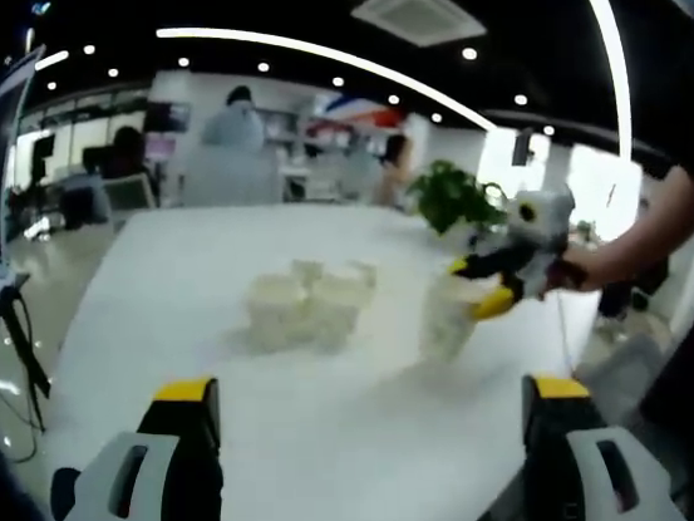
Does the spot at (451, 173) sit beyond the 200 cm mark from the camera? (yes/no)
no
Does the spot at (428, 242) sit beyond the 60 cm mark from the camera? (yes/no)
yes
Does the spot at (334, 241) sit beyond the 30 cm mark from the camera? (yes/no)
yes
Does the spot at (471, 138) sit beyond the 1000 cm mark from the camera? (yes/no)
no
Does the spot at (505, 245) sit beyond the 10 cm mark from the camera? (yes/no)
yes
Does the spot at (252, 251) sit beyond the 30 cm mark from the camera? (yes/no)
yes
